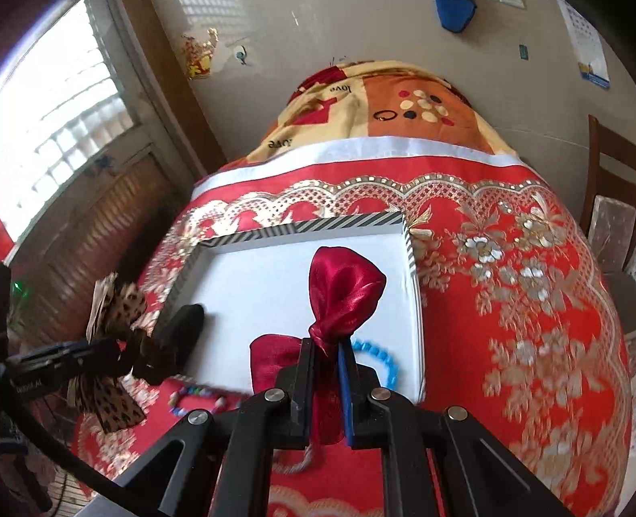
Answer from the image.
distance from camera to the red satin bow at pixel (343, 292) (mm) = 119
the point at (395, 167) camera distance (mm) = 367
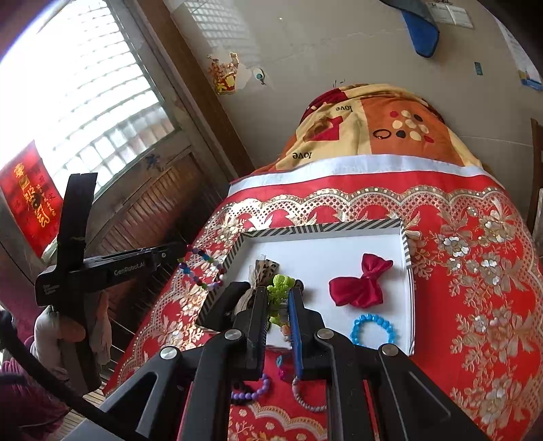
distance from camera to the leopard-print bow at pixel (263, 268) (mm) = 367
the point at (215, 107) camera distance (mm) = 725
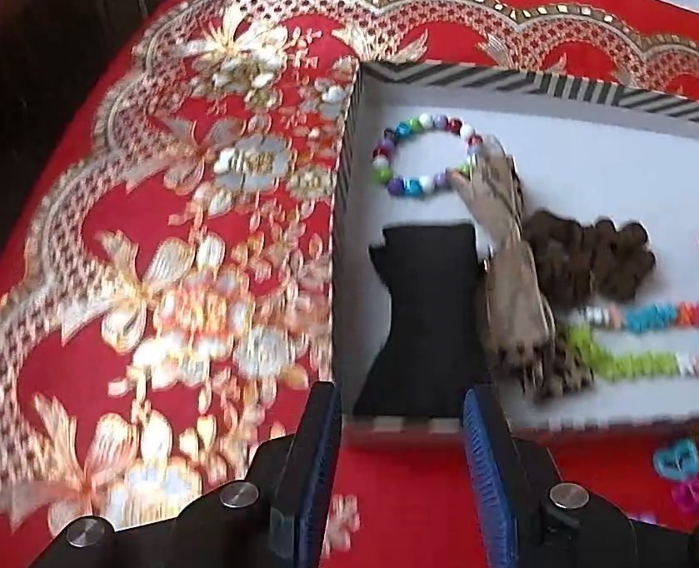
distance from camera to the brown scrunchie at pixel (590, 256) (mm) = 240
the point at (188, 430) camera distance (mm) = 220
